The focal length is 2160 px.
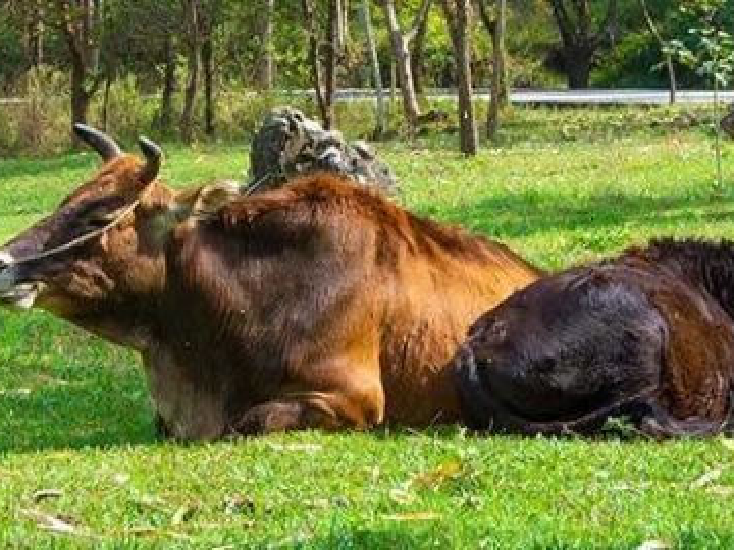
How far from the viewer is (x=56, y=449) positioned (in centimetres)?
1002

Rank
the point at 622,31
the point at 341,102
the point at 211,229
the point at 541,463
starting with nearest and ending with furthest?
1. the point at 541,463
2. the point at 211,229
3. the point at 341,102
4. the point at 622,31

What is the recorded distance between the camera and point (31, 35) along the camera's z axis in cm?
4340

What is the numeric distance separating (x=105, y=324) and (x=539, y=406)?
7.14 feet

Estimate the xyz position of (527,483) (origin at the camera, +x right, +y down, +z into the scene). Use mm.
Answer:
(615, 803, 8288)

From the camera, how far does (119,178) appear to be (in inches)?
410

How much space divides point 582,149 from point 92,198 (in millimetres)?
21742

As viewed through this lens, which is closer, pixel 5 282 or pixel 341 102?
pixel 5 282

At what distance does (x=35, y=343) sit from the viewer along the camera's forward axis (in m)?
14.4

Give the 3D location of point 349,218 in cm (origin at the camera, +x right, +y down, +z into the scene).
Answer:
(-9, -28, 1058)

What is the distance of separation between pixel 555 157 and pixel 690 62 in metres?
4.20

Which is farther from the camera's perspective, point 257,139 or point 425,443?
point 257,139

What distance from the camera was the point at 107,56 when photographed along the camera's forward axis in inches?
1643

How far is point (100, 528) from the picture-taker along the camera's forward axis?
7.48 meters

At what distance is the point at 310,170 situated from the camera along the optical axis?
2237 centimetres

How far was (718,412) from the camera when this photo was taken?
9.97 metres

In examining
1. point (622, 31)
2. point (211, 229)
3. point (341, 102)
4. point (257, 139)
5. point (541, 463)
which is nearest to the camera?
point (541, 463)

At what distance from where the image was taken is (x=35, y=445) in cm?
1030

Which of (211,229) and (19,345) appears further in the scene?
(19,345)

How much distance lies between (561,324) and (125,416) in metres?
2.71

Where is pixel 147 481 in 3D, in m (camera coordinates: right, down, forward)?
(-0.87, 0.82, 8.51)

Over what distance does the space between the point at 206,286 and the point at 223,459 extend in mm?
1414

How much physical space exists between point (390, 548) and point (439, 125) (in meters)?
32.5
